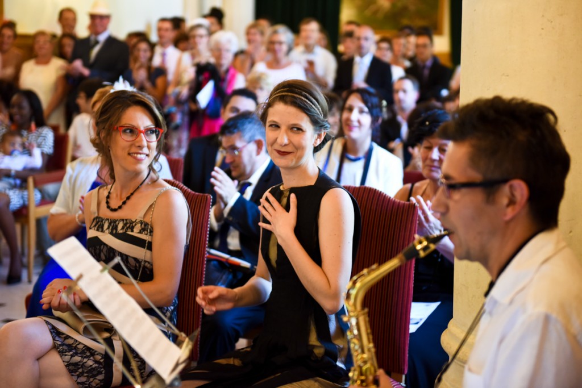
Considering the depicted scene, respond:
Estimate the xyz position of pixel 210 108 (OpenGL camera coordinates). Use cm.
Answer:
(-74, 78, -605)

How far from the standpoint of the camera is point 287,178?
83.4 inches

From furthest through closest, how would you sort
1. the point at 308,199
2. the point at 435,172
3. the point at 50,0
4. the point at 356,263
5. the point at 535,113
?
the point at 50,0 > the point at 435,172 > the point at 356,263 > the point at 308,199 > the point at 535,113

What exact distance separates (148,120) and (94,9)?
6252 millimetres

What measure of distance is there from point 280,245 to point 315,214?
0.49ft

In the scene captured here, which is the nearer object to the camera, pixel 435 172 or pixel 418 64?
pixel 435 172

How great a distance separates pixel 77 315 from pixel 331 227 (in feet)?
3.02

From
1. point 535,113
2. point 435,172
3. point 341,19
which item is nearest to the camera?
point 535,113

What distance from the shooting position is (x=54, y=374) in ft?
6.80

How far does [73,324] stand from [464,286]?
1.26m

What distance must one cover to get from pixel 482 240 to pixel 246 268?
1860mm

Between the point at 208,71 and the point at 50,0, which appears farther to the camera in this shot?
the point at 50,0

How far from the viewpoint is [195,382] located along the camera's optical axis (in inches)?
75.8

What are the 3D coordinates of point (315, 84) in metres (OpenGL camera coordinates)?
(0.09, 0.39, -2.36)

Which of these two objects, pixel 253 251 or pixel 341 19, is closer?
pixel 253 251

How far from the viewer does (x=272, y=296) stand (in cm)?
206

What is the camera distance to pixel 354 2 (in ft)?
40.5

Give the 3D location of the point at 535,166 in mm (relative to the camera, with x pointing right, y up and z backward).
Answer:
(463, 53, -1256)

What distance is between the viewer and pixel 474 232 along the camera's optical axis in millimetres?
1328

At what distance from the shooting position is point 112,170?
8.48 ft

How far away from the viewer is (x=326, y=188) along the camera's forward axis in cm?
201

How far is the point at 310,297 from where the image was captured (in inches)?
78.8

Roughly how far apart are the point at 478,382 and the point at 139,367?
4.05 feet
